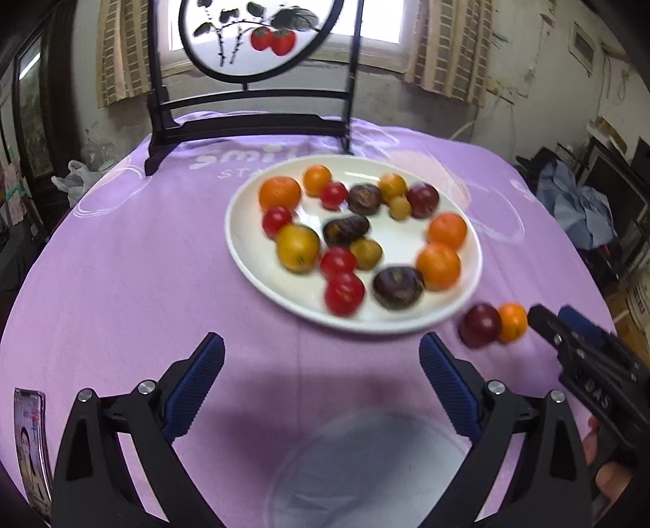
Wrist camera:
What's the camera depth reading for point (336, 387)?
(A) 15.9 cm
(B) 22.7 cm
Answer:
A
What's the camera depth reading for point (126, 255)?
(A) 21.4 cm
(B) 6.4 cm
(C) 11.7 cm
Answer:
A
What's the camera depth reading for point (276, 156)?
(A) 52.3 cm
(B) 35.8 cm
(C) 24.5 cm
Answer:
B
